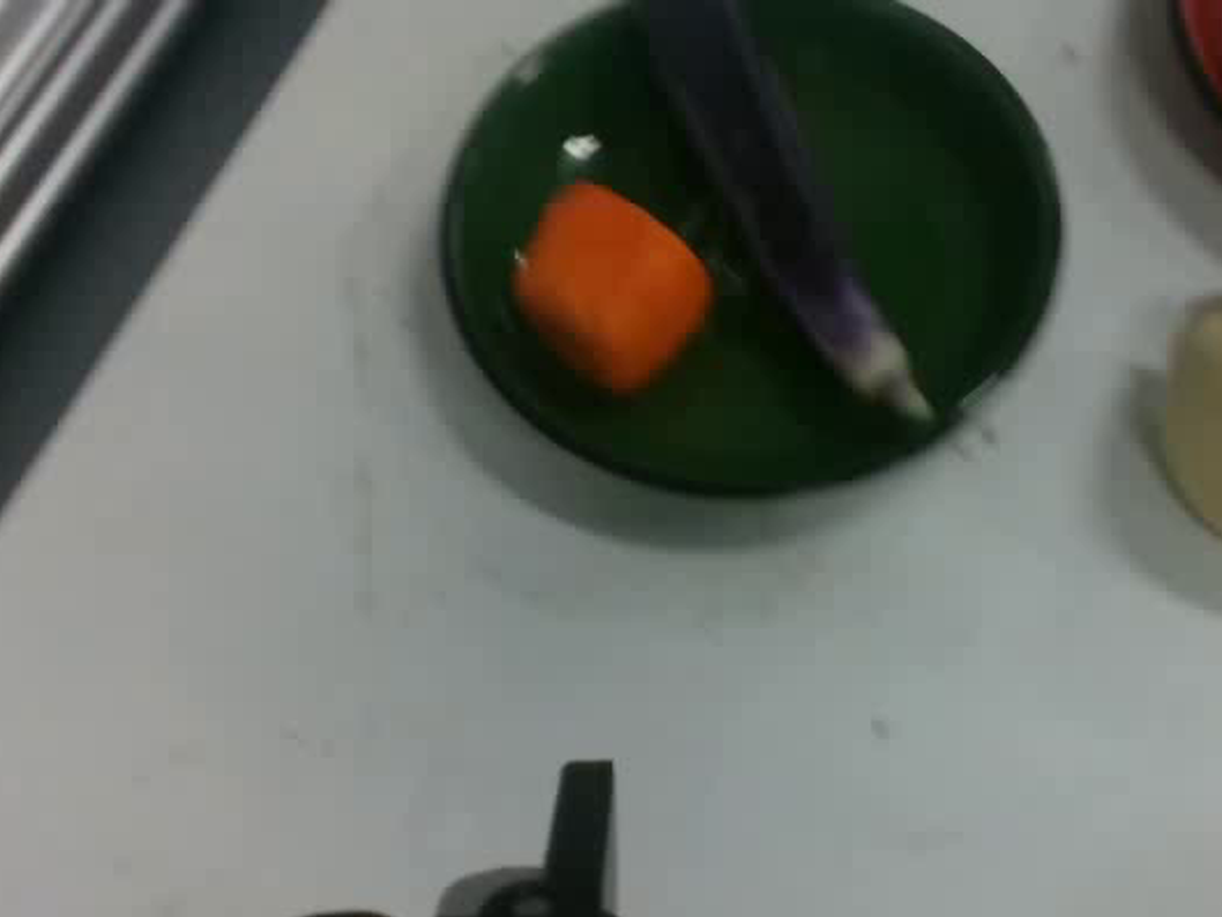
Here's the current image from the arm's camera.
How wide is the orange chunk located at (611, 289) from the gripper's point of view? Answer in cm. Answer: Around 6.5 centimetres, I'd say.
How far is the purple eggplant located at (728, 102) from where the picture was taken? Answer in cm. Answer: Roughly 50.4 centimetres from the viewpoint.
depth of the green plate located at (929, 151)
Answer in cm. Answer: Roughly 53.7 centimetres from the viewpoint.
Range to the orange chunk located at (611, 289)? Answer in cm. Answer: Somewhere near 46.9 centimetres.
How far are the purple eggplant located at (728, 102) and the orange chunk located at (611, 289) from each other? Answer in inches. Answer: roughly 3.6 inches
